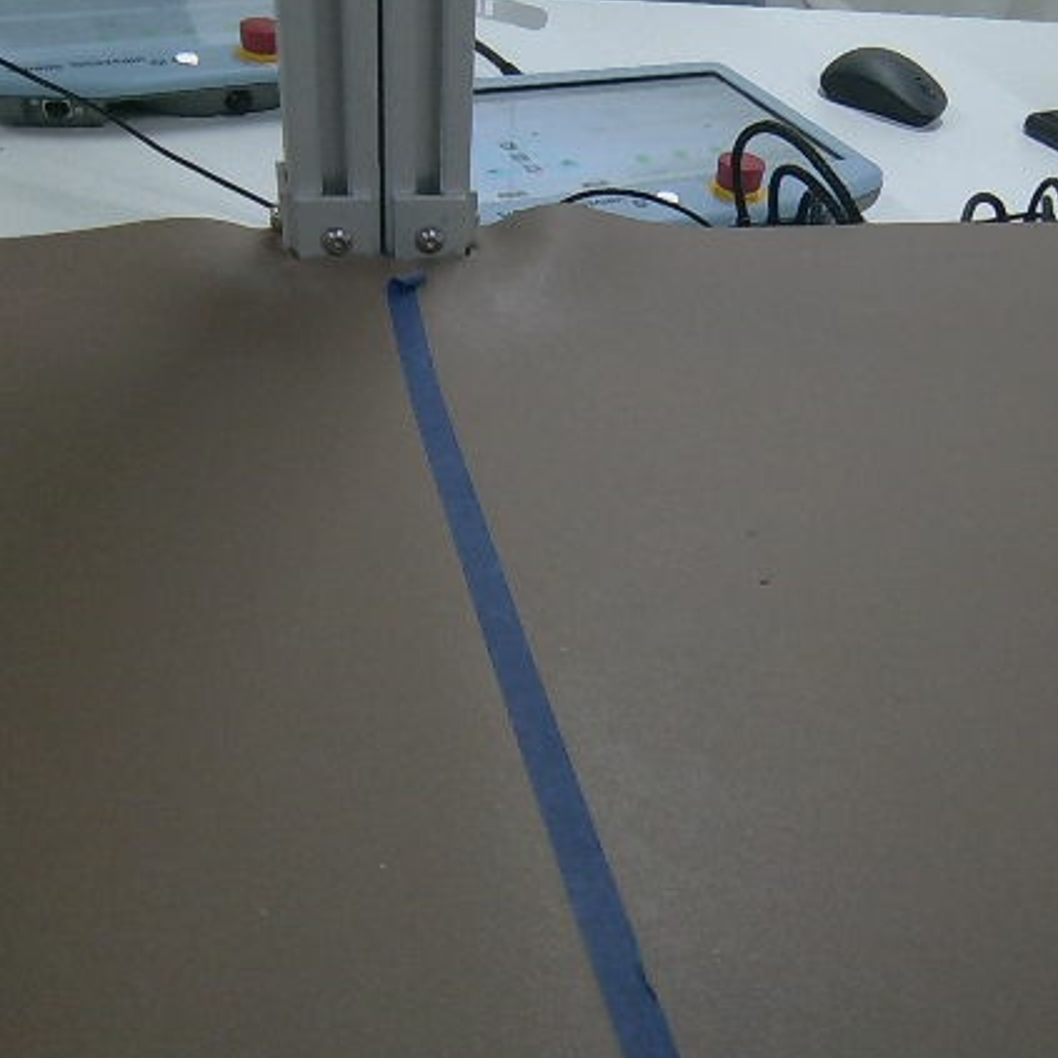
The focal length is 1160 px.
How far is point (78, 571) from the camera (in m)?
0.28
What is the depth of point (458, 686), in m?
0.27
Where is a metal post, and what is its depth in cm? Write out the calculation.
Pixel: (378, 96)
Edges: (281, 105), (473, 105)
Size in the image = 473 − 281 = 192 px
Physical size ≈ 6.2 cm
Distance = focal length × physical size ÷ size in the image = 1160 × 6.2 ÷ 192 = 37.5 cm
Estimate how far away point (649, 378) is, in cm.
38.3
